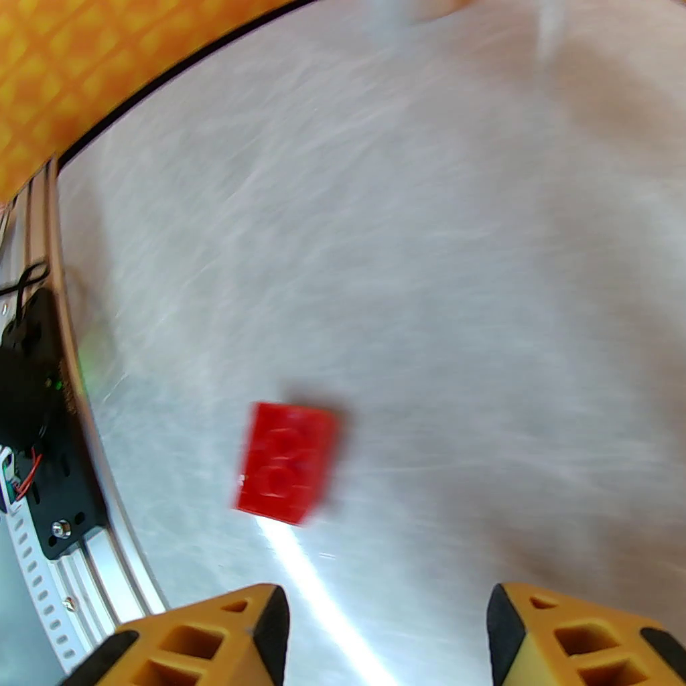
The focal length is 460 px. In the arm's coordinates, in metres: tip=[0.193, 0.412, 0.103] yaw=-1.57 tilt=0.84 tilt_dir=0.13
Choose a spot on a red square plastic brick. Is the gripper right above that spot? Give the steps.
Red square plastic brick: pixel (290, 444)
Spot straight below the gripper: (415, 562)
Gap right in the image ~ -0.049 m
Gap up in the image ~ 0.049 m
Image right, in the arm's axes = (cos(yaw), sin(yaw)) = (cos(-1.57), sin(-1.57)) = (0.001, -1.000)
Image up, in the arm's axes = (-sin(yaw), cos(yaw)) = (1.000, 0.001)
Move = gap right * image right + gap up * image up = -0.049 * (0.001, -1.000) + 0.049 * (1.000, 0.001) = (0.049, 0.049) m
New position = tip + move = (0.193, 0.412) + (0.049, 0.049) = (0.242, 0.461) m
Distance to move = sqrt(0.049**2 + 0.049**2) = 0.069 m
Lined up (within 0.02 m)? 0.069 >= 0.02, so no
